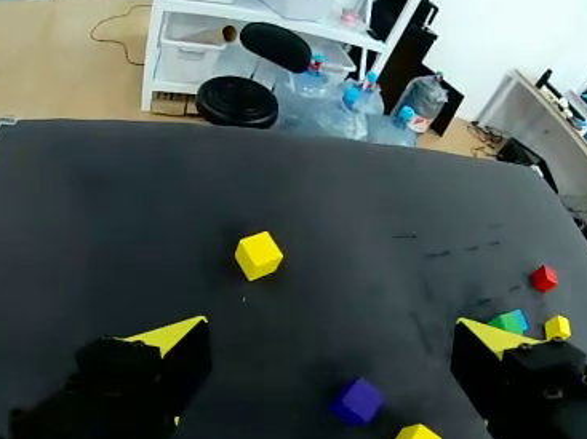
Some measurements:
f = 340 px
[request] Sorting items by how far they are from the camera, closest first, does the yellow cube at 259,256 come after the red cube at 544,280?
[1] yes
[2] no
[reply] [2] no
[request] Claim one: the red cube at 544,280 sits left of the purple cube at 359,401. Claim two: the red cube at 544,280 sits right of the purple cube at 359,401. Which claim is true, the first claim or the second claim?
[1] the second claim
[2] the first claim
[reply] [1] the second claim
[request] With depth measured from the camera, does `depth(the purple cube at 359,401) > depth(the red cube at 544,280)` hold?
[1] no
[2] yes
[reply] [1] no
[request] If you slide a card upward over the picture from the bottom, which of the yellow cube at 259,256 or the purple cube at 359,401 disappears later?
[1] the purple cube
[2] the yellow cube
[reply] [2] the yellow cube
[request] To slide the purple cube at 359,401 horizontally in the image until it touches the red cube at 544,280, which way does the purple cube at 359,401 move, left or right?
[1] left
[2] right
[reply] [2] right
